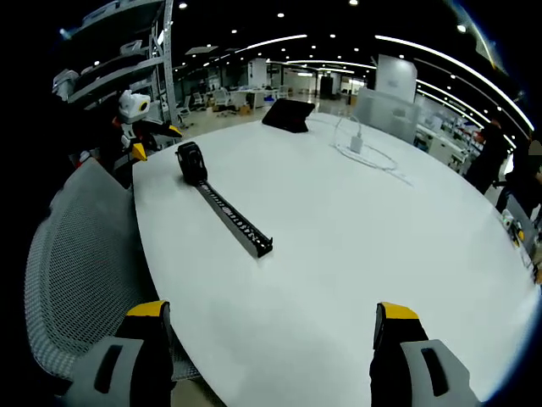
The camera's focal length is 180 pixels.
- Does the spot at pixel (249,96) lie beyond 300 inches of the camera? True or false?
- false
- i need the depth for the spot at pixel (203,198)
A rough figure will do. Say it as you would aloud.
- thirteen inches
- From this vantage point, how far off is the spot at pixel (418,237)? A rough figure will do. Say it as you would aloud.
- ten inches
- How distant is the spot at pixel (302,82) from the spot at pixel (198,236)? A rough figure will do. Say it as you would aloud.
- two hundred forty-five inches
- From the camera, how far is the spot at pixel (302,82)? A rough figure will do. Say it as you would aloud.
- one hundred eighty inches
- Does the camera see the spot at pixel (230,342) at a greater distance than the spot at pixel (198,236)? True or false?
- false
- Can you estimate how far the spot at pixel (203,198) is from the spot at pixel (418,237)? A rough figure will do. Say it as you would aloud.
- sixteen inches
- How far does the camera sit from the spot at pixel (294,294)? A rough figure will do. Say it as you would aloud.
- eight inches
